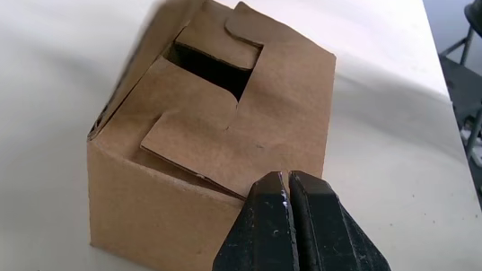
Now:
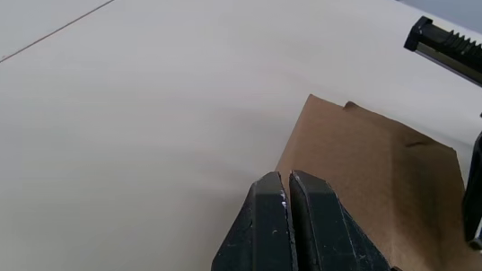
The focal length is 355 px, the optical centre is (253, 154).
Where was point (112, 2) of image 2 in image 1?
out of view
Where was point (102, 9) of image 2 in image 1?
out of view
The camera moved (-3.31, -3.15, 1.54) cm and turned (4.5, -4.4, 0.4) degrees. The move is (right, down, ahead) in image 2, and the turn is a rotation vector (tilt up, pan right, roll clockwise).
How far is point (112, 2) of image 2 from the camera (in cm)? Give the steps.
In image 1: out of view, so can't triangulate
Depth ≈ 31.0 cm
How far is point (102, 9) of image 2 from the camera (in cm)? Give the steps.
In image 1: out of view, so can't triangulate
Depth ≈ 29.5 cm
